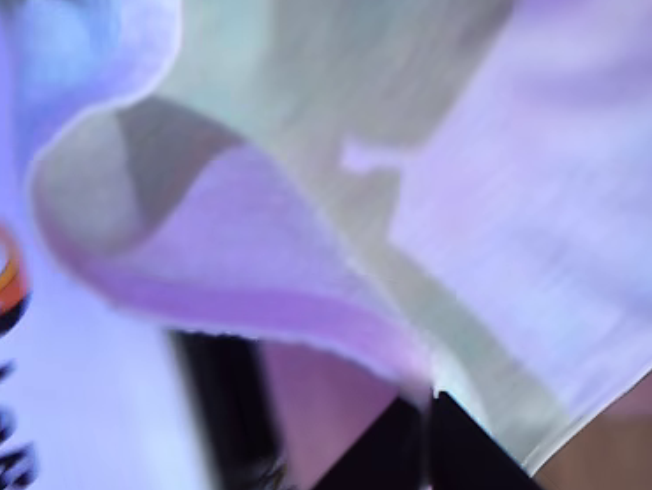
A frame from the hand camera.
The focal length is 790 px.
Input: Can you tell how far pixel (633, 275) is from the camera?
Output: 30.5 cm
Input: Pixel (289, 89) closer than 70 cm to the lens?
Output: yes
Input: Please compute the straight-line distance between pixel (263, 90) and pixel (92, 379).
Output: 13.1 cm
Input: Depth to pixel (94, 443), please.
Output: 31.7 cm
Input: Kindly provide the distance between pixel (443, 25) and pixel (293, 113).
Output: 7.0 cm
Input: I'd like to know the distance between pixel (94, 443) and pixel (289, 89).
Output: 15.7 cm
